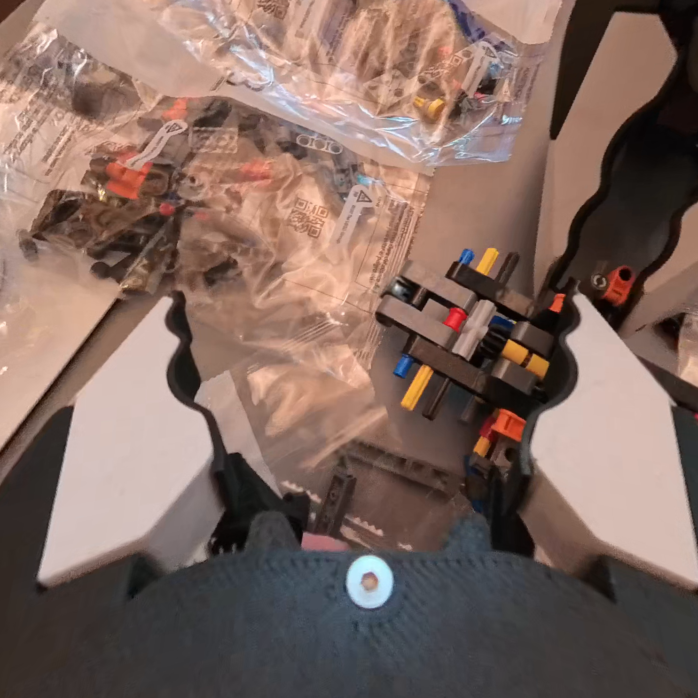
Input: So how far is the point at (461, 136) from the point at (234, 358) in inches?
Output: 6.3 inches
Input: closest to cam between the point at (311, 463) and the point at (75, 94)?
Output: the point at (311, 463)
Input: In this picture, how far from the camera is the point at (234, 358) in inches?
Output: 6.7 inches
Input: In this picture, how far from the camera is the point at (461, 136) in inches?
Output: 7.3 inches
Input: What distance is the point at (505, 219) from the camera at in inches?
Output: 7.0 inches
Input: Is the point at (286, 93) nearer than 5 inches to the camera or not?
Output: no
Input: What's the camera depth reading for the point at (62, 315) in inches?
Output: 7.0 inches
